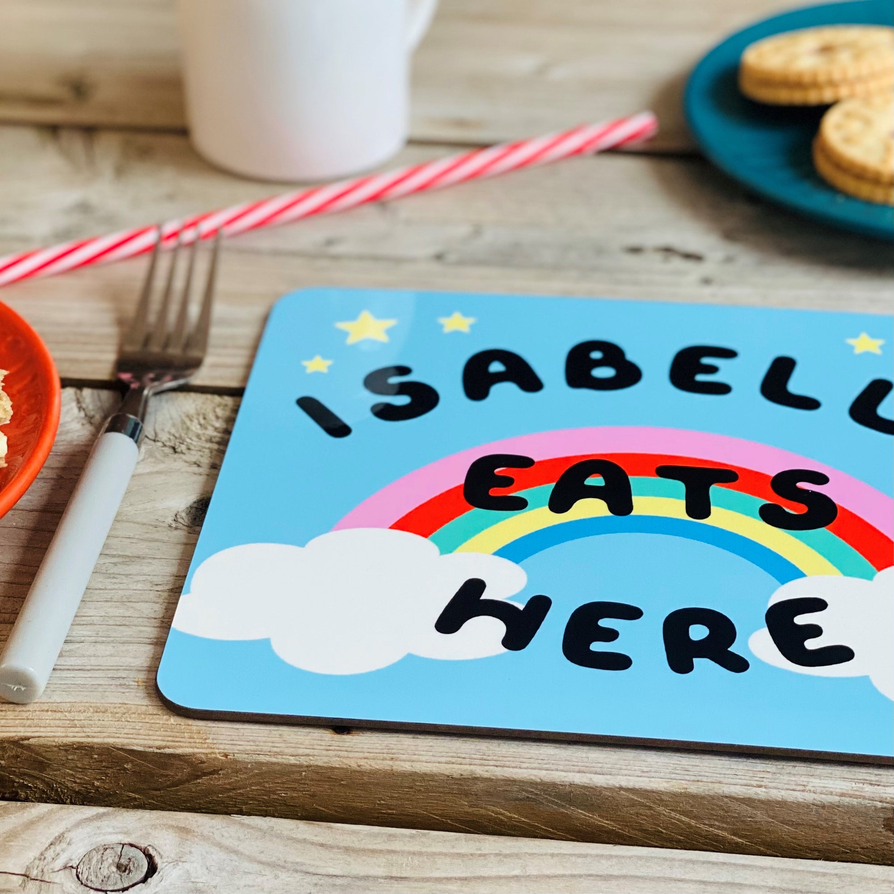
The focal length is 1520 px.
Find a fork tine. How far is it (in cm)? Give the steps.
Position in the image: (206, 305)
Edge pixels: (196, 354), (219, 229)
Span in the image = sqrt((219 - 196)^2 + (354 - 229)^2) = 127 px
Actual span: about 4.0 cm
Depth = focal length * actual span / span in the image = 1520 * 4.0 / 127 = 47.9 cm
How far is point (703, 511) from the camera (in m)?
0.409
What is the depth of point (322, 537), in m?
0.403
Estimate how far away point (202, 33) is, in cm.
51.6
